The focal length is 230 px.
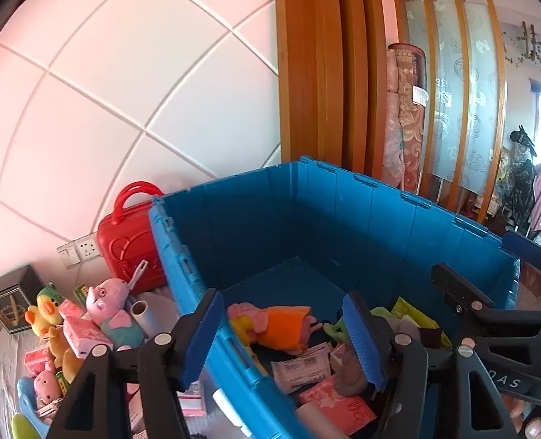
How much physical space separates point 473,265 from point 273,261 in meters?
0.52

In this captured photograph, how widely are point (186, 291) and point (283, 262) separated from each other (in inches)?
19.72

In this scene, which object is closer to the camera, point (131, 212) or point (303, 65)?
point (131, 212)

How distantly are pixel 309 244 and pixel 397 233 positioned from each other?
0.29 meters

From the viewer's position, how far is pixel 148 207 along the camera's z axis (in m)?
0.55

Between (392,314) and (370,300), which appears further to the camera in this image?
(370,300)

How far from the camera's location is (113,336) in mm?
363

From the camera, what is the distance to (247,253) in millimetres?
606

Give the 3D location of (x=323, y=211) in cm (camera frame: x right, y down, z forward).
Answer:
(13.3, -2.2, 57.1)

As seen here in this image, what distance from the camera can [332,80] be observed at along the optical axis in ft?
2.13

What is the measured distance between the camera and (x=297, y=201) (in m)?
0.64

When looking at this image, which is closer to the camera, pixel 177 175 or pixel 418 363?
pixel 418 363

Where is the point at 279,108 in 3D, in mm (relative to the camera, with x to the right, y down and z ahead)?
(27, -366, 699)

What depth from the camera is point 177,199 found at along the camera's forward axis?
0.46 m

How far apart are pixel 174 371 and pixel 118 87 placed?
71.4 centimetres

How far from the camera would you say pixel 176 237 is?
0.932 ft

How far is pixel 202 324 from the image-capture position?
0.295ft

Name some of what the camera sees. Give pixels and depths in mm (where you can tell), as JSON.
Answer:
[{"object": "red plastic case", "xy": [129, 239], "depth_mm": 506}, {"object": "table", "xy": [3, 352]}, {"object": "pink pig plush", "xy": [110, 309], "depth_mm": 387}]
